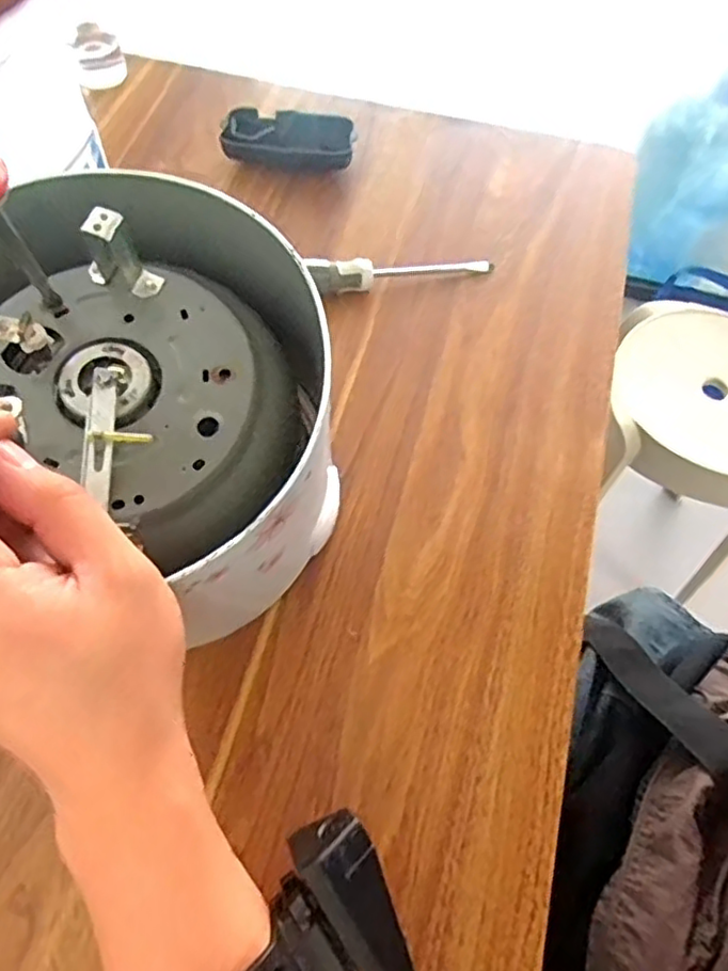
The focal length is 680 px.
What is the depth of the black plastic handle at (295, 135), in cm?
59.1
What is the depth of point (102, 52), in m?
0.639
